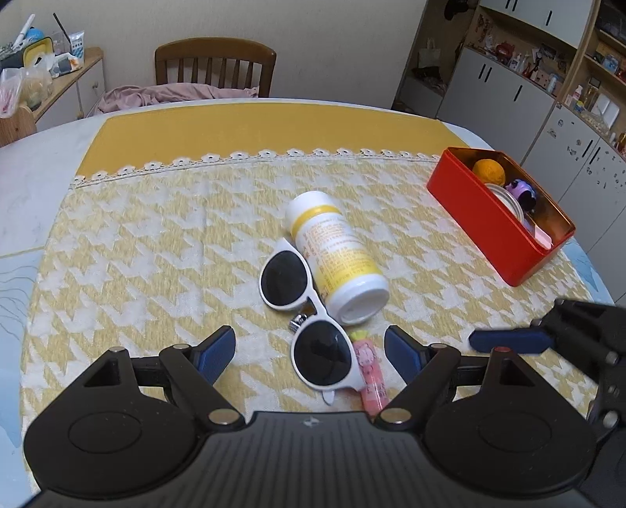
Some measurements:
[request] Depth of the yellow cloth at (157,235) from the viewer (millimeters)? Return JSON.
[reply] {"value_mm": 233}
[request] Camera distance of the white bottle at (337,258) (millimeters)? Return JSON.
[reply] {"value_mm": 186}
[request] Measure the straight-line distance from the purple toy at (522,192) to the orange ball at (488,171). (Unit: millimeters) Return JSON.
[reply] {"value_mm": 62}
[request] What is the true 3D distance from the red box at (497,231) to the point at (459,281) (millimeters)? Return JSON.
[reply] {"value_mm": 81}
[request] Is it the pink tube at (371,375) or the purple toy at (522,192) that's farther from the camera? Return JSON.
[reply] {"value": "purple toy"}
[request] Range to the chair at (215,48) (millimeters)? Return JSON.
[reply] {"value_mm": 758}
[request] Is the red box at (497,231) or is the orange ball at (488,171) the farther one from the camera? Return JSON.
[reply] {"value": "orange ball"}
